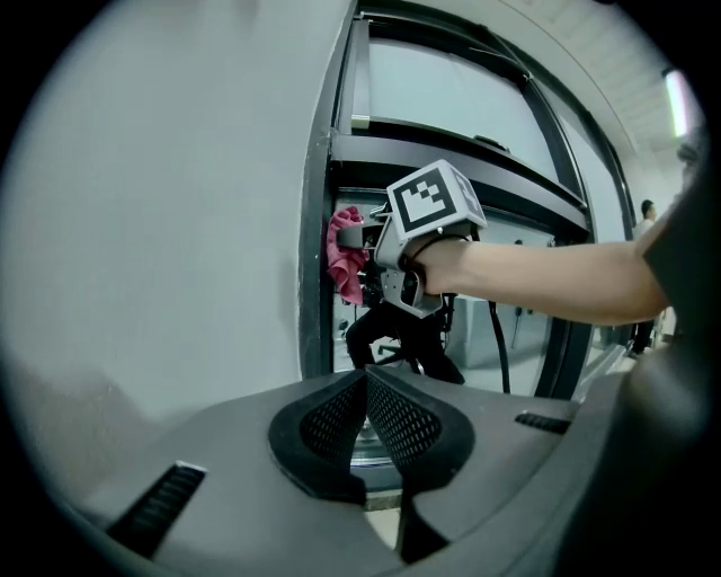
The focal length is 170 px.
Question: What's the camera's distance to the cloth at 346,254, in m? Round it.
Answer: Somewhere near 0.27 m.

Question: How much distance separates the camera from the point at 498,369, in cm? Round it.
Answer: Roughly 102 cm from the viewpoint.

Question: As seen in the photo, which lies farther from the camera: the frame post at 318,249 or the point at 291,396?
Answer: The frame post at 318,249 lies farther out.

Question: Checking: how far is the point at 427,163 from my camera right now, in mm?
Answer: The camera is 257 mm from the point at 427,163.

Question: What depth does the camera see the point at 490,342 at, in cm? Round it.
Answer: The camera is 111 cm from the point at 490,342.

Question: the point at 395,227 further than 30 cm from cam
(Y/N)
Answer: N

